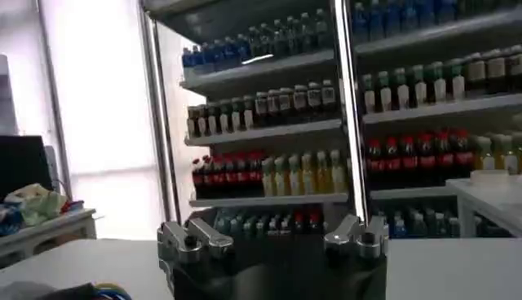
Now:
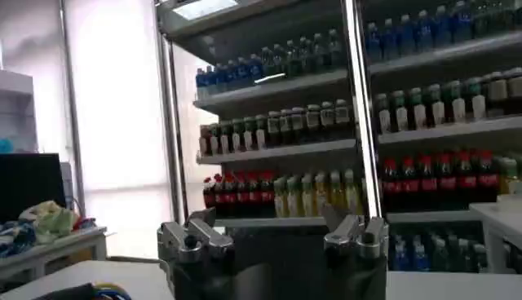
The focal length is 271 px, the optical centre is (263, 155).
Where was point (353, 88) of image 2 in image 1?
[339, 70]
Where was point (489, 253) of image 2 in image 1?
[462, 225]
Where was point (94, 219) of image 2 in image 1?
[82, 202]
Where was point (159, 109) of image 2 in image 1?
[144, 90]
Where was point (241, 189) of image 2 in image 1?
[230, 170]
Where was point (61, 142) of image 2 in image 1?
[43, 124]
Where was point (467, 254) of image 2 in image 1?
[443, 227]
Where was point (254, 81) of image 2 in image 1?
[242, 62]
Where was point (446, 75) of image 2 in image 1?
[430, 55]
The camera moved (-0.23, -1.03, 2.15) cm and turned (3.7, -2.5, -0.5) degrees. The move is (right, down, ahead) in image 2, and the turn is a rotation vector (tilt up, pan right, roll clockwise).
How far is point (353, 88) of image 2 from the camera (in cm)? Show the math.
Same point in image 1: (339, 70)
Lens distortion: small
Corrected for the turn = (339, 70) rotated by (-3.7, 2.5, 0.5) degrees = (351, 89)
Disparity in x = 351 - 353 = -2 px, too small to triangulate
Depth ≈ 116.2 cm
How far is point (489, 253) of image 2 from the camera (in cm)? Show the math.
Same point in image 1: (462, 225)
Lens distortion: small
Corrected for the turn = (462, 225) rotated by (-3.7, 2.5, 0.5) degrees = (484, 249)
Disparity in x = 484 - 489 = -5 px, too small to triangulate
Depth ≈ 93.9 cm
